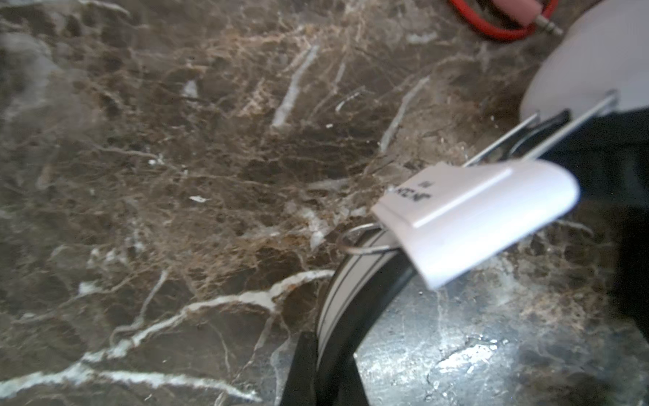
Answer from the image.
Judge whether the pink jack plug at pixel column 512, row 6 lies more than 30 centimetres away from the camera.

no

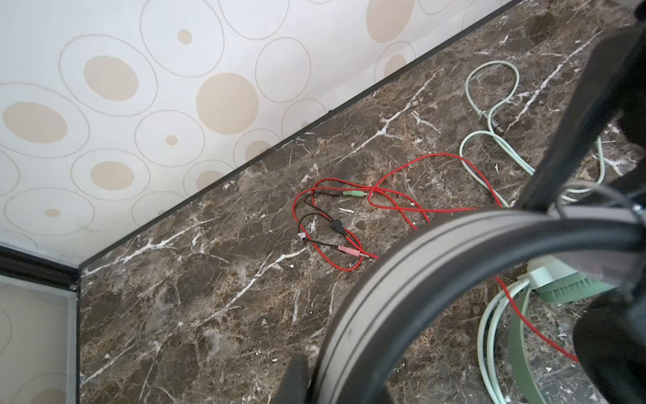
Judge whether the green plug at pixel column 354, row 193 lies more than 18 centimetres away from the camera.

yes

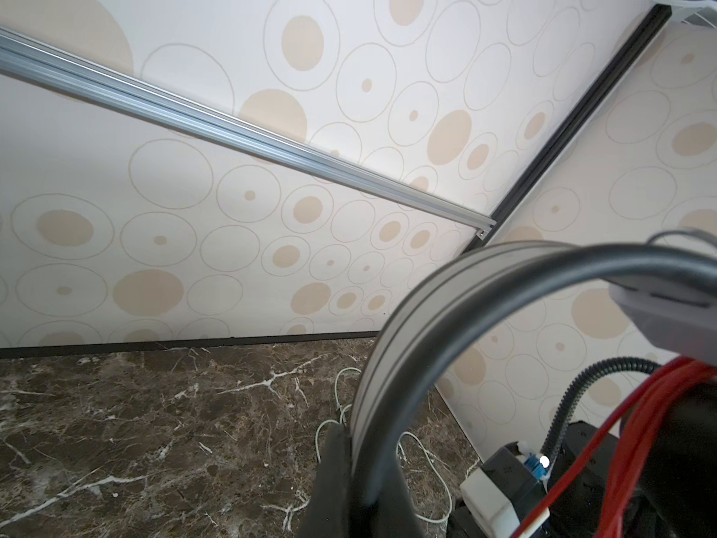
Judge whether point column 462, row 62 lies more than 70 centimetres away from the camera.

no

